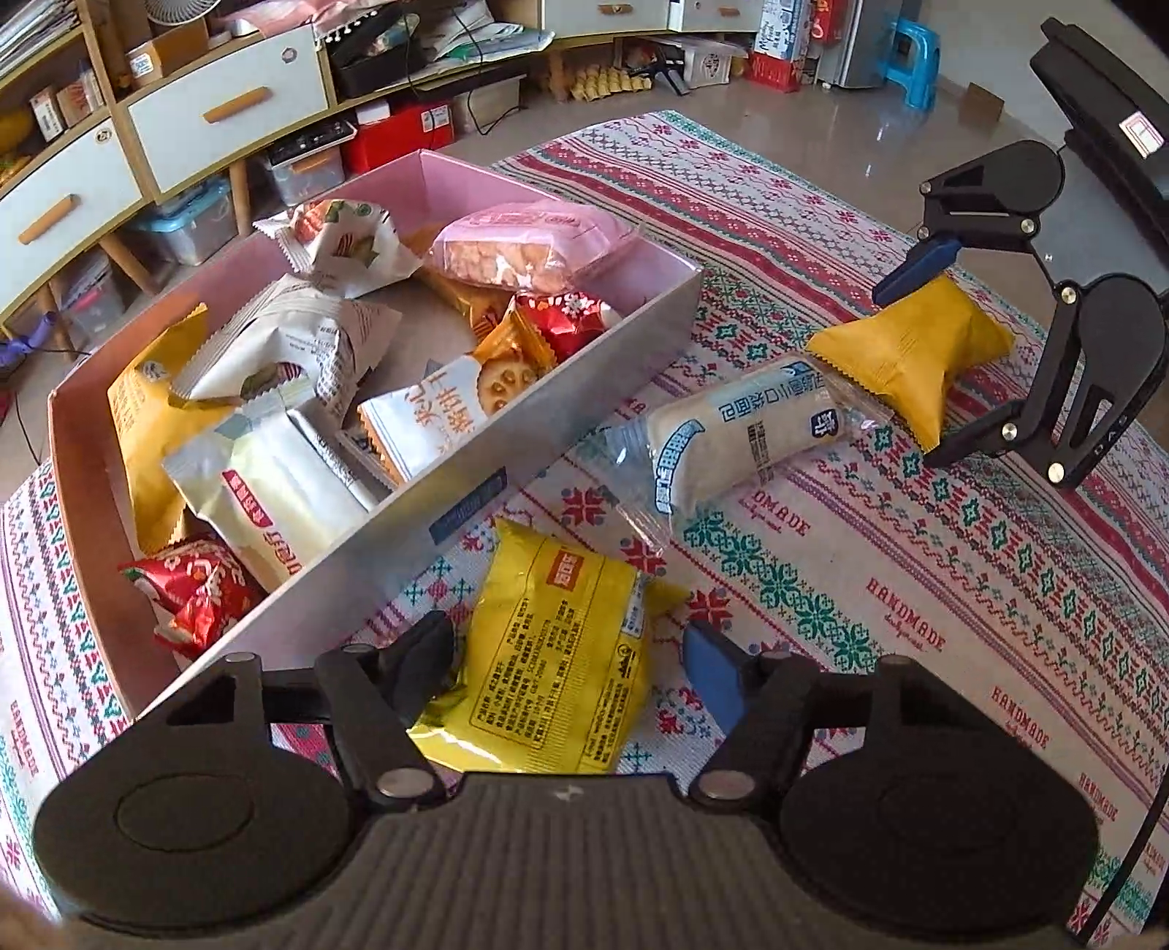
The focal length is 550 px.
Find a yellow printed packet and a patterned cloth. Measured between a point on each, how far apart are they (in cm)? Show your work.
Yellow printed packet: pixel (554, 677), depth ≈ 13.0 cm
Patterned cloth: pixel (1029, 595), depth ≈ 17.0 cm
Offset in the image plane ≈ 20.3 cm
Depth offset = 17.0 - 13.0 = 4.0 cm
Total distance = √(offset in the image plane² + depth offset²) = √(20.3² + 4.0²) = 20.7 cm
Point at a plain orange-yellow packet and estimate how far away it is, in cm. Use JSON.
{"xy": [907, 354], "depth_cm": 19.0}
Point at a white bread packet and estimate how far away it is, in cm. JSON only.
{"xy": [334, 337], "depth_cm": 17.8}
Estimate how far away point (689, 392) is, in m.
0.22
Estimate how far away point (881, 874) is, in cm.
3.9
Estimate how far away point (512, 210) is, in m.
0.21
